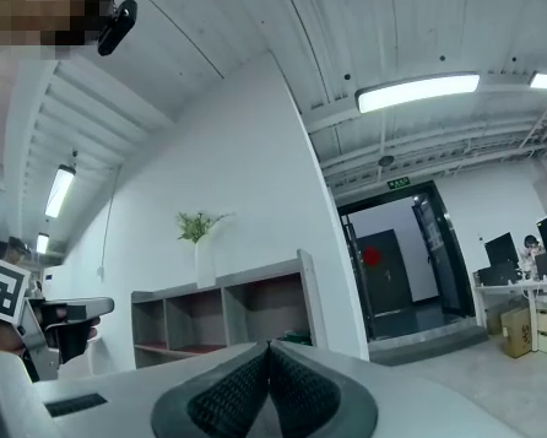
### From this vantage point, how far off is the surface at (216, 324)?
Estimated at 63 cm.

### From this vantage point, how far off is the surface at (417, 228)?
Estimated at 338 cm.

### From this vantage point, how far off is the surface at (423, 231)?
Estimated at 311 cm.

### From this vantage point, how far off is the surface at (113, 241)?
Estimated at 131 cm.

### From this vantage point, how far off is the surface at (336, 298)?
Estimated at 50 cm.

